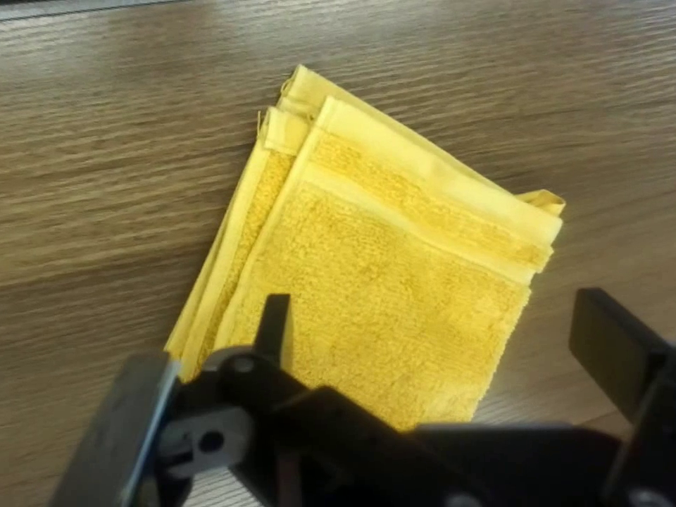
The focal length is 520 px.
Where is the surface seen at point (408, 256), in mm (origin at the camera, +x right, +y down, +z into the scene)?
(36, 2, 265)

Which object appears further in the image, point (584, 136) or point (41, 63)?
point (584, 136)

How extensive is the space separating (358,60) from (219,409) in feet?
0.644

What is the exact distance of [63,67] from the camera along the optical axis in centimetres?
21.8

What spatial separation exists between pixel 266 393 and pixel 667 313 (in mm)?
337

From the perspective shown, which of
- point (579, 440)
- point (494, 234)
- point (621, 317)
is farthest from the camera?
point (494, 234)

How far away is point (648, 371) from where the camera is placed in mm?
116

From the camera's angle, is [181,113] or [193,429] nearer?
[193,429]

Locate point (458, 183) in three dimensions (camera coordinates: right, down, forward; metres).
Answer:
(0.062, -0.036, 0.263)

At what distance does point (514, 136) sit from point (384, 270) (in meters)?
0.106

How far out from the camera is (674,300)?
34.3cm

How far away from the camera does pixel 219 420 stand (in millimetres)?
103

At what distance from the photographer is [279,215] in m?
0.240

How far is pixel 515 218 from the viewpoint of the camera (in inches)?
10.80

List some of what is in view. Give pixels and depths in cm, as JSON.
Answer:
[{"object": "folded towel", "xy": [383, 282], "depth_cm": 26.3}]

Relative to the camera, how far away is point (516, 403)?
1.070 ft

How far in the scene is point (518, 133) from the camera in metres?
0.284

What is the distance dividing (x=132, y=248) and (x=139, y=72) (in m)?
0.078
